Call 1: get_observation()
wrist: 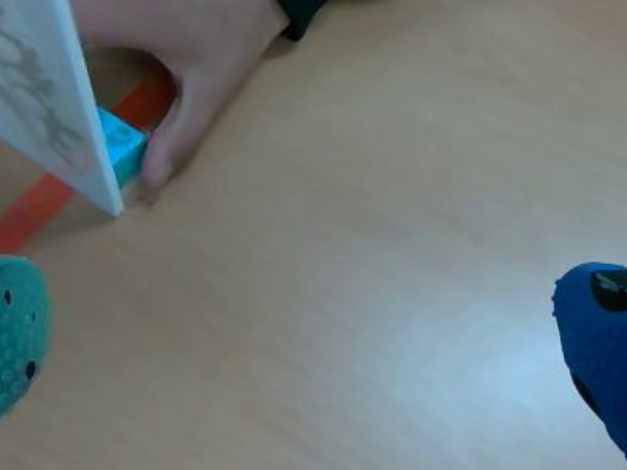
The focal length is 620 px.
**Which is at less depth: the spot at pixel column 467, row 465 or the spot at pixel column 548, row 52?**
The spot at pixel column 467, row 465.

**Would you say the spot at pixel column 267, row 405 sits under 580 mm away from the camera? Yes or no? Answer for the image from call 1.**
Yes.

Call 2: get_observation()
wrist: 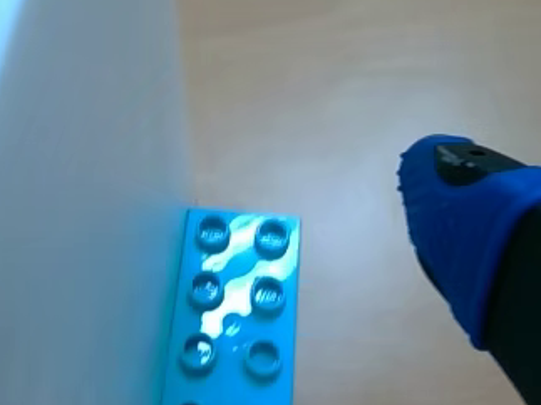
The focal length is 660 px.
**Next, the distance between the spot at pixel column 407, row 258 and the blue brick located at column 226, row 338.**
Approx. 72 mm.

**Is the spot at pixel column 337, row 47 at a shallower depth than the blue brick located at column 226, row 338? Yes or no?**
No.

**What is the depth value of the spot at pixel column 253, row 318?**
Approx. 180 mm.

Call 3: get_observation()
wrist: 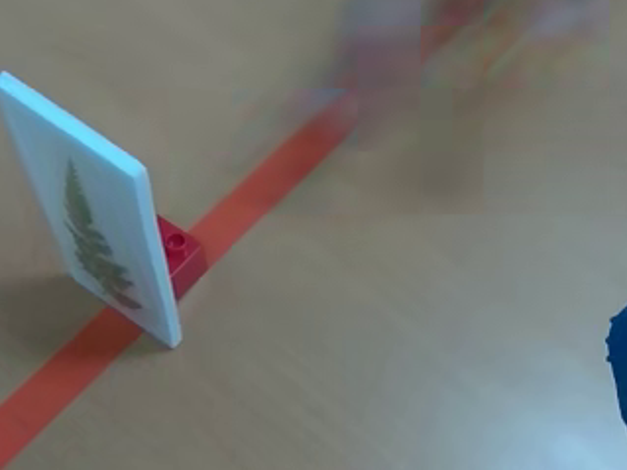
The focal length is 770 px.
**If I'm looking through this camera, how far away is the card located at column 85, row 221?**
Approx. 275 mm.

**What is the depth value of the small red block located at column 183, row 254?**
Approx. 337 mm.

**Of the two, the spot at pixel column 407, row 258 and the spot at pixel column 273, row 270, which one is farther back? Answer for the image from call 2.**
The spot at pixel column 407, row 258.

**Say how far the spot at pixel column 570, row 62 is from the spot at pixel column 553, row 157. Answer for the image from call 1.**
Approx. 82 mm.

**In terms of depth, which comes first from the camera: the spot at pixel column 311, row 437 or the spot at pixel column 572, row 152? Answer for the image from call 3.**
The spot at pixel column 311, row 437.

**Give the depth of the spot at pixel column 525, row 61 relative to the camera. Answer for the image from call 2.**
Approx. 258 mm.

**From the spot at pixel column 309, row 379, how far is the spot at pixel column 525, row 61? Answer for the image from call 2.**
Approx. 151 mm.

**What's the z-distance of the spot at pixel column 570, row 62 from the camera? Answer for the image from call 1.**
Approx. 402 mm.

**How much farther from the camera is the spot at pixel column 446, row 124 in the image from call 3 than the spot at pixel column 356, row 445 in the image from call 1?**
101 mm.

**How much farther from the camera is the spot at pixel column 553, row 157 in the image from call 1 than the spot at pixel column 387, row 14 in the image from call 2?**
97 mm.

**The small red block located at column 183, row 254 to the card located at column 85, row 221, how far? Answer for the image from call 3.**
Approx. 68 mm.

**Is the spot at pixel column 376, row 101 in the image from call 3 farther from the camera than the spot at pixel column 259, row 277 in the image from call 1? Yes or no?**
Yes.

